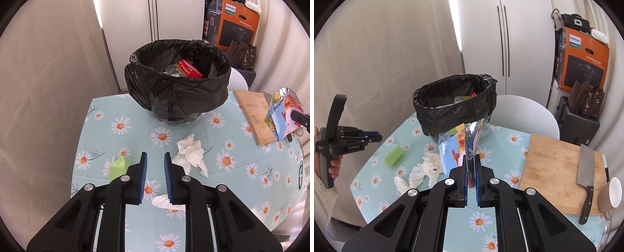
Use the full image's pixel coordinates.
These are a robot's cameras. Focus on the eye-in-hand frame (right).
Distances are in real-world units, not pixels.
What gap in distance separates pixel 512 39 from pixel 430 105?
102.9 cm

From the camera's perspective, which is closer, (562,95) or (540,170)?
(540,170)

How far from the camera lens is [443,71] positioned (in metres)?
1.02

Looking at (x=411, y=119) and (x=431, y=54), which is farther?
(x=431, y=54)

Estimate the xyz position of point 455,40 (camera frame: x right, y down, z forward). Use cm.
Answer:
(-13.6, -94.2, 101.2)

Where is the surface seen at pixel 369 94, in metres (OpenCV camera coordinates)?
(-0.580, -0.203, 0.493)

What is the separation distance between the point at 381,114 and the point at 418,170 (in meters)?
0.53

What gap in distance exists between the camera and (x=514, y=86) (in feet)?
3.88

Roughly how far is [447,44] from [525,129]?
1042 mm

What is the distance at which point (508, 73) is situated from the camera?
3.630 ft

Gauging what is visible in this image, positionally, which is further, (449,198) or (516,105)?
(516,105)

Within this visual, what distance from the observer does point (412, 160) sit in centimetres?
38.7

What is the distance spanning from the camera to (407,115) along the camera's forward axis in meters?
0.80

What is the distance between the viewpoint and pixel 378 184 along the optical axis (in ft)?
1.03

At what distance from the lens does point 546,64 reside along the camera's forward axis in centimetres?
83.8

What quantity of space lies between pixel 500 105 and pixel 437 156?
33.9cm

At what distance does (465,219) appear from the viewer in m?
0.23
